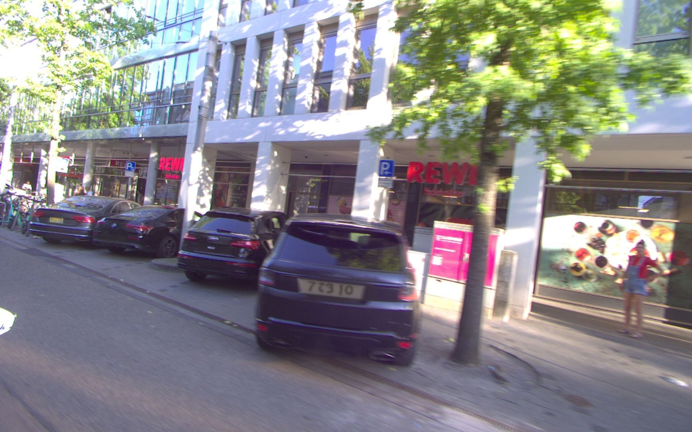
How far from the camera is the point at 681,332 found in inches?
327

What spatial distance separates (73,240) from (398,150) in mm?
9419

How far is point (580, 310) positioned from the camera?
9.67m

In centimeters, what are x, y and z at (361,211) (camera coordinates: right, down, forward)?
(38, -36, 972)

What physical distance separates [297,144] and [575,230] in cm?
869

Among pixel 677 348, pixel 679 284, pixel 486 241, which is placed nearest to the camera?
pixel 486 241

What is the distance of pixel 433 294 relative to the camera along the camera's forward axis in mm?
7838

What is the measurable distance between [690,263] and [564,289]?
2845mm

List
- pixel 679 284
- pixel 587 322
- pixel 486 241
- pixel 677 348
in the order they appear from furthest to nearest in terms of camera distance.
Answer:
pixel 679 284
pixel 587 322
pixel 677 348
pixel 486 241

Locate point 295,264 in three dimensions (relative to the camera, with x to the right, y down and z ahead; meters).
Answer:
(-0.54, 0.39, 3.67)

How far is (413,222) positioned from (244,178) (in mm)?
9156

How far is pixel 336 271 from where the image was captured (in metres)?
3.55

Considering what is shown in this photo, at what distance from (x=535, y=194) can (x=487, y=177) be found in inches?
138

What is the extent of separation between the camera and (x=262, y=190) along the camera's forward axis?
11.8 meters

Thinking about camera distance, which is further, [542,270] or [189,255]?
[542,270]

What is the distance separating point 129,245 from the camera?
29.7 feet

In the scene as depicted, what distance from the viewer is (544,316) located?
8025 millimetres

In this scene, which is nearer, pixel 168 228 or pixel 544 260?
pixel 168 228

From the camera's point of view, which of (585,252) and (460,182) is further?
(585,252)

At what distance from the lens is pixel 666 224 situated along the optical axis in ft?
30.2

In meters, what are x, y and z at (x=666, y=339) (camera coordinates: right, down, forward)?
(6.38, 2.20, 7.12)

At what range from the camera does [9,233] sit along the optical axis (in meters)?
11.6

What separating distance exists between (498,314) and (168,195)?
1952 centimetres
